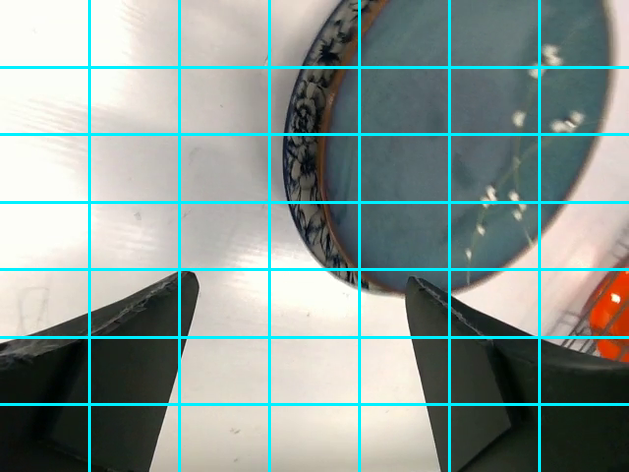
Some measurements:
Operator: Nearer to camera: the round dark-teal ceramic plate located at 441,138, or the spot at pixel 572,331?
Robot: The round dark-teal ceramic plate located at 441,138 sits closer.
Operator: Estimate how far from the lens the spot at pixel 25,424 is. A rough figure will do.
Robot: About 64 mm.
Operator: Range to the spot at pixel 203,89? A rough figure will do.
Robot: About 212 mm from the camera.
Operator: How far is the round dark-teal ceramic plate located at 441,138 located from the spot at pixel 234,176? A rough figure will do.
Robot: That's roughly 133 mm.
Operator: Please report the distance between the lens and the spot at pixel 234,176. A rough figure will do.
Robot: 240 mm.
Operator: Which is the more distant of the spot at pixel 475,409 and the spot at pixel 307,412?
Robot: Farther: the spot at pixel 307,412
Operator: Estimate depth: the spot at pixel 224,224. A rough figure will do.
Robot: 251 mm from the camera.
